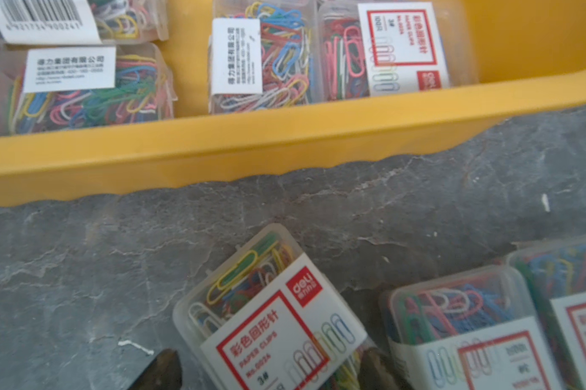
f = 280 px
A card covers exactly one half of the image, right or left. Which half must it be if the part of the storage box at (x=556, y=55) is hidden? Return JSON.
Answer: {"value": "right"}
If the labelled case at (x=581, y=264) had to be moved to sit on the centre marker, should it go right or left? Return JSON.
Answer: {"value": "left"}
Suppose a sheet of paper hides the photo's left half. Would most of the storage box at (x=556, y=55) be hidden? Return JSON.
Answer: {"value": "no"}
